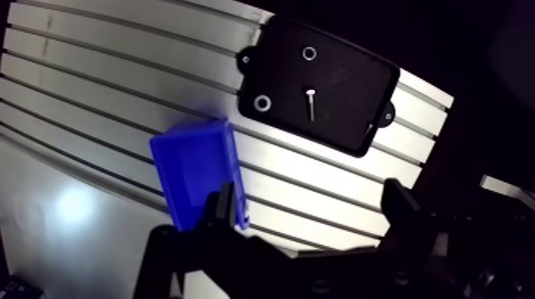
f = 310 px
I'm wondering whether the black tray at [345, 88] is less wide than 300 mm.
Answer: yep
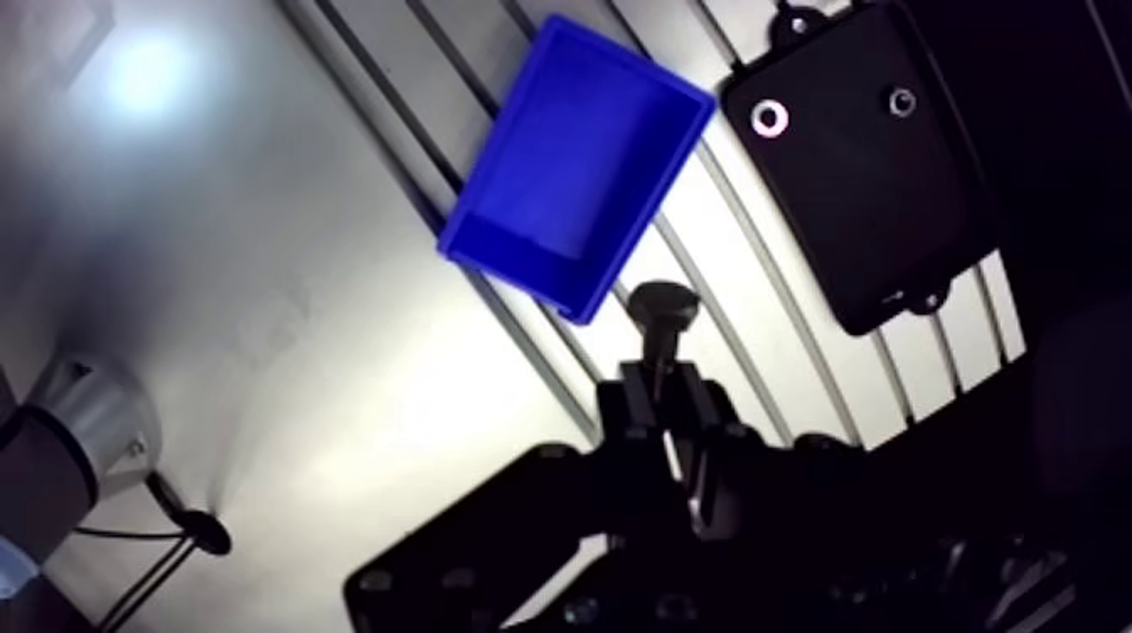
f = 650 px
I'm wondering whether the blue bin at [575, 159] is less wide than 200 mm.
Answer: yep
